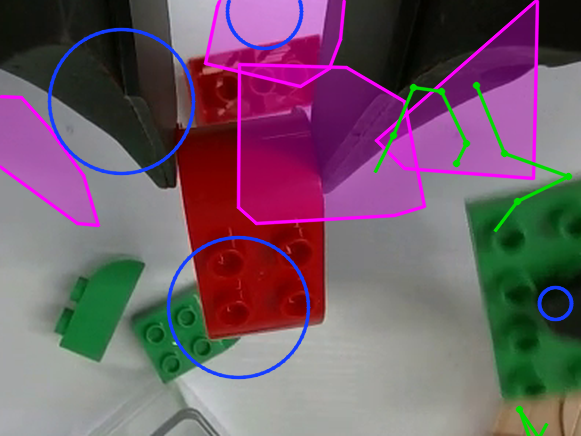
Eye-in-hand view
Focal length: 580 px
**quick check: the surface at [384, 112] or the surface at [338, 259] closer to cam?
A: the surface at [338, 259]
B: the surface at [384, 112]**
B

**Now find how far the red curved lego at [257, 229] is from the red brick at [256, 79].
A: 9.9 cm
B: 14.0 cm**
B

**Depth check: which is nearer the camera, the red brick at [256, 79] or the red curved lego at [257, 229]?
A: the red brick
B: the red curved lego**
B

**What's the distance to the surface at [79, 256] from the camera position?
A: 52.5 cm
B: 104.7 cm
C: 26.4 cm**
C

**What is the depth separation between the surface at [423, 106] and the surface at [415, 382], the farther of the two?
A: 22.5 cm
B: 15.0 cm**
A

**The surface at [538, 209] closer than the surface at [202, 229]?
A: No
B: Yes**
A

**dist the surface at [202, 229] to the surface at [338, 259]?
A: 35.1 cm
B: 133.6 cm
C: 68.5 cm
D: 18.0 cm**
D

